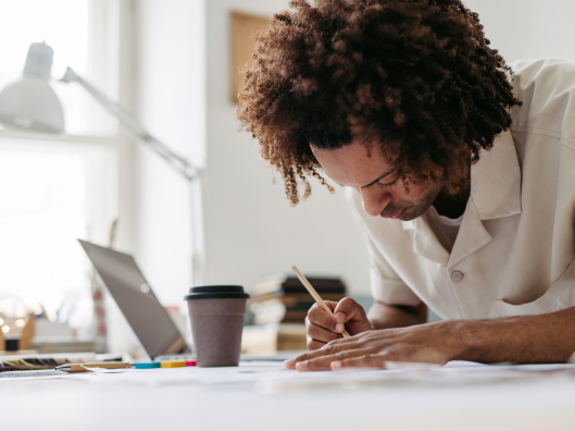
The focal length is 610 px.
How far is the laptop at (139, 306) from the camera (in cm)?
122.7
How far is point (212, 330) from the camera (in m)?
0.993
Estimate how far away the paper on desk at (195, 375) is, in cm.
72.4
